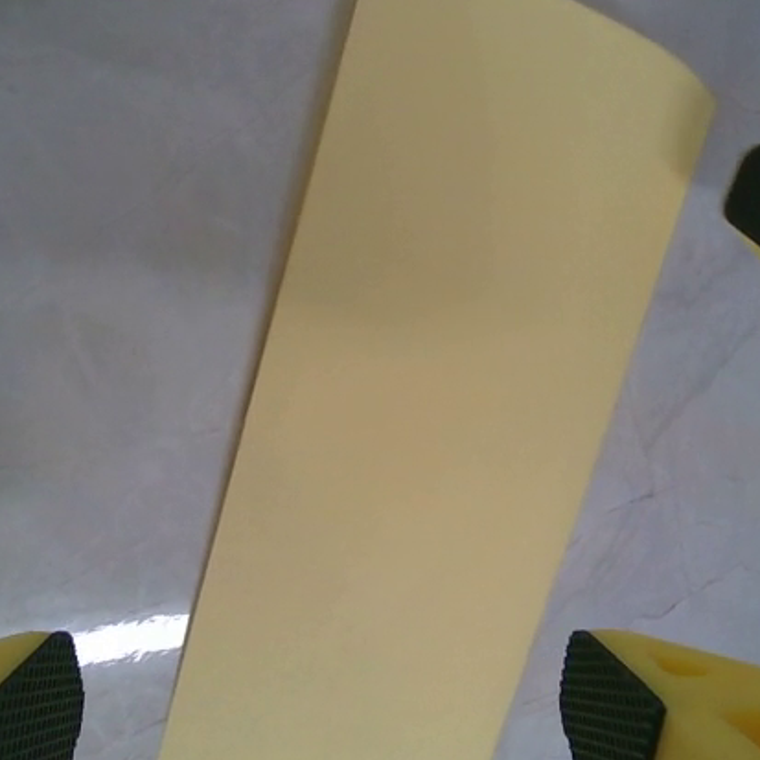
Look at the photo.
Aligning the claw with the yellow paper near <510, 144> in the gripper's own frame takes 4.3 cm right and 5.2 cm up.
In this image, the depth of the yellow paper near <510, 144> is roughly 15.9 cm.
